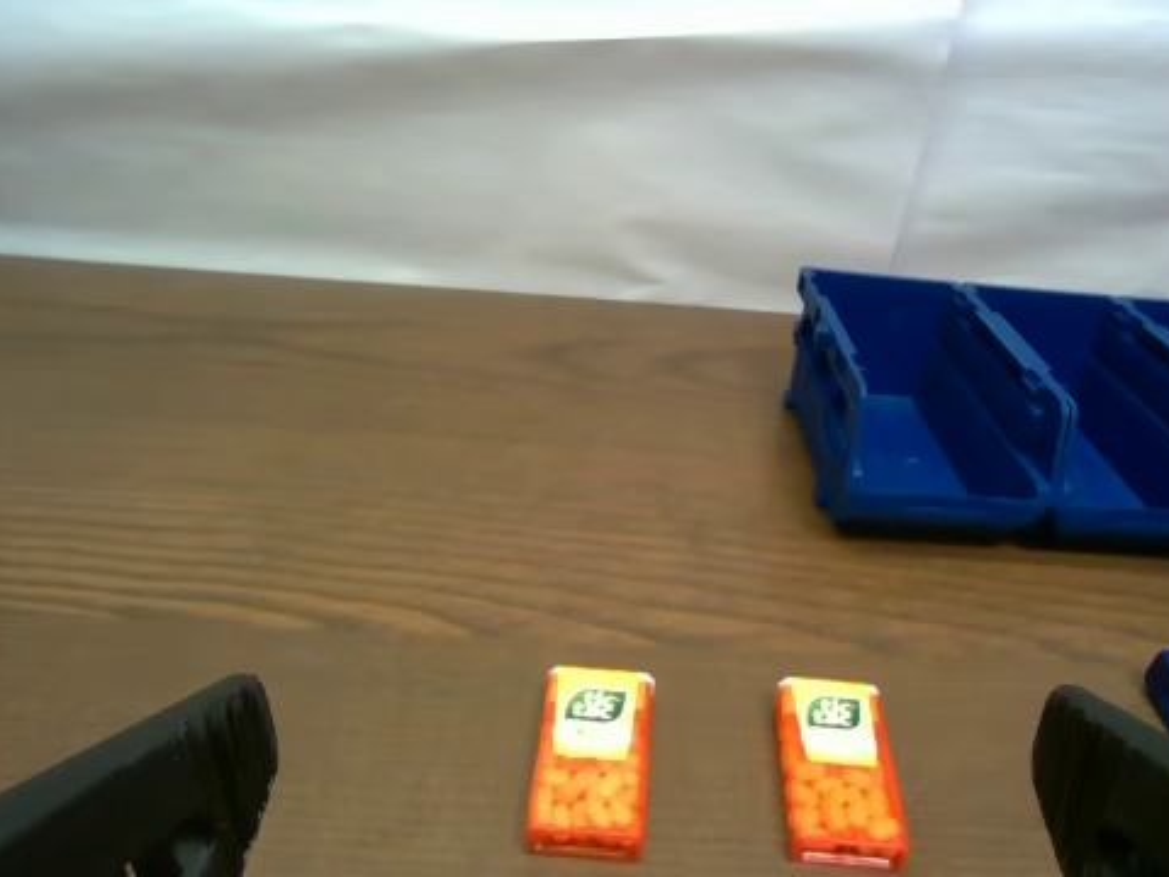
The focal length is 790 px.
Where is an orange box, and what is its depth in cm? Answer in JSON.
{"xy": [593, 751], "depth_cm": 26.2}
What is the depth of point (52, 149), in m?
0.55
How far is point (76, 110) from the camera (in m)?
0.54
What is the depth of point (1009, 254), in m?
0.59
